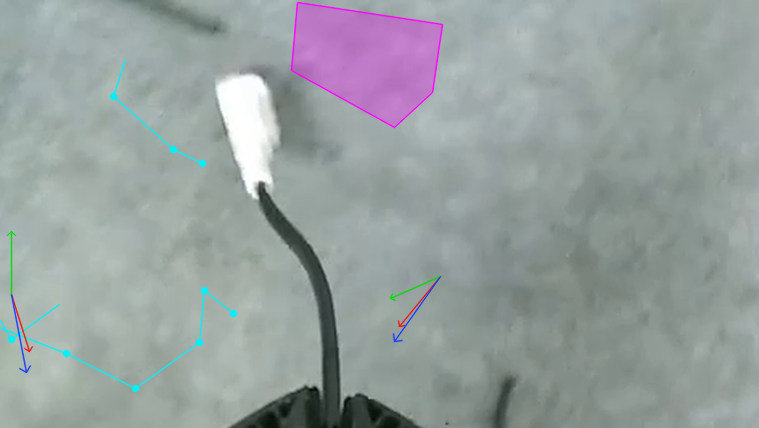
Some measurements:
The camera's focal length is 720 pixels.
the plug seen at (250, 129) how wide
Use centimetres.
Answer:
1.8 cm
